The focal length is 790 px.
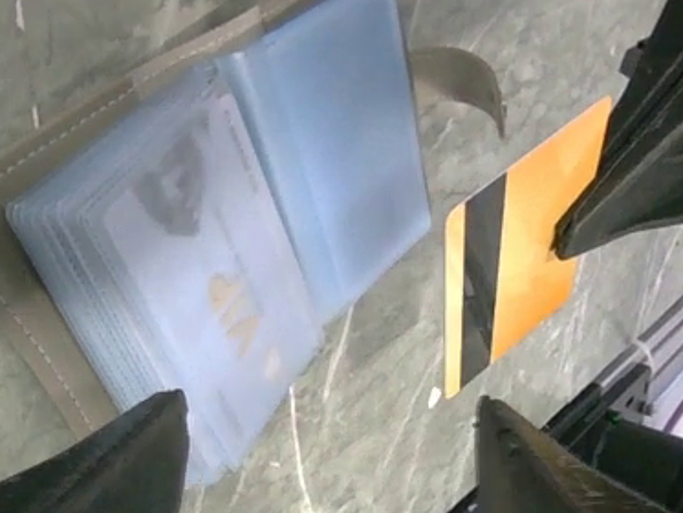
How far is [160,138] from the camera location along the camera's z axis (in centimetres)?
18.7

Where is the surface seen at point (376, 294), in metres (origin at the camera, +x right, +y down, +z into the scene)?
(0.013, 0.015, 0.299)

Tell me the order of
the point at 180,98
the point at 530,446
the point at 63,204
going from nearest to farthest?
the point at 530,446 < the point at 63,204 < the point at 180,98

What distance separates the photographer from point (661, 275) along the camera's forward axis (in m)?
0.598

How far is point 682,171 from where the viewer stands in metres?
0.222

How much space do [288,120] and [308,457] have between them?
127 mm

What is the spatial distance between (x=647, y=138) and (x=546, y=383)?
10.86 inches

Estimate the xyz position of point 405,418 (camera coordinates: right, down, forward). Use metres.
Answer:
(0.028, 0.070, 0.336)

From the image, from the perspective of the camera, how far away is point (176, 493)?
13.8cm

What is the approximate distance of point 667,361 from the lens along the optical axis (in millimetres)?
653

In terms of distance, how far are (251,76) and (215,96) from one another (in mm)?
15

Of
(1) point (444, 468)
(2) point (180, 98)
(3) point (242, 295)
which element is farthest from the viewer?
(1) point (444, 468)

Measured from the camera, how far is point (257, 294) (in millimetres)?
222

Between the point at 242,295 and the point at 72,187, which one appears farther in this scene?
the point at 242,295

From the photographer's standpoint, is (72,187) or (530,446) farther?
(72,187)

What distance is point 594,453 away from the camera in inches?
19.69

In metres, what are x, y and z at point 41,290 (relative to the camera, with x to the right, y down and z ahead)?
(-0.071, 0.008, 0.188)

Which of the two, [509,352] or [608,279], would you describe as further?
[608,279]

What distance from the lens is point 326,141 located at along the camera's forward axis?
23.9 cm

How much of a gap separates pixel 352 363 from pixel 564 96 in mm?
187

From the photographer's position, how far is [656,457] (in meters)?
0.486

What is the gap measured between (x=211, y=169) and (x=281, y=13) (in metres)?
0.054

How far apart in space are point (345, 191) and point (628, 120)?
0.086 m
